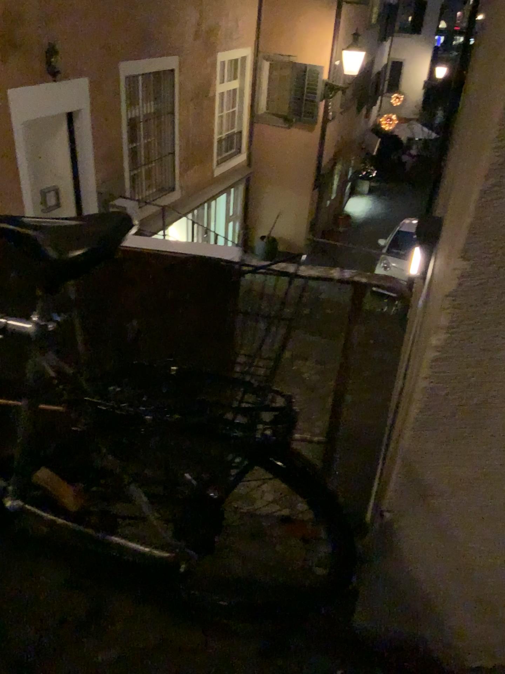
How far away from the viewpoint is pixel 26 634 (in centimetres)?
135

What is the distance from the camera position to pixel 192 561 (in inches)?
59.9

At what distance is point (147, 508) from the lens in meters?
1.16

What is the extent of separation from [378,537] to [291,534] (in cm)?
36

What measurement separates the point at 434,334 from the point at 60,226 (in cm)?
64

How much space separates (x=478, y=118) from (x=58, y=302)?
916 mm

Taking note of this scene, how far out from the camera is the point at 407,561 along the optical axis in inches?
47.4

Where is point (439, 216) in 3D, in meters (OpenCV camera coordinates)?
(0.61, -0.37, 1.83)

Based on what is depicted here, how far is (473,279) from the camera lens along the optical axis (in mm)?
860

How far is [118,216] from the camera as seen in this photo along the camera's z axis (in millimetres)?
823

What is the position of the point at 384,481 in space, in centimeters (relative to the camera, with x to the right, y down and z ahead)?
(27, 31, 113)

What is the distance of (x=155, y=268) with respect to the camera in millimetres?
1190

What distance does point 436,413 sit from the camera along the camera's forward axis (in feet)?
3.30

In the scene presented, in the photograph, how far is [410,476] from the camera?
1.10 meters

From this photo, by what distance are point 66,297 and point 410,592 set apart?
39.8 inches

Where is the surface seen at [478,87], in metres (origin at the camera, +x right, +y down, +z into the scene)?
(0.40, -0.42, 0.98)
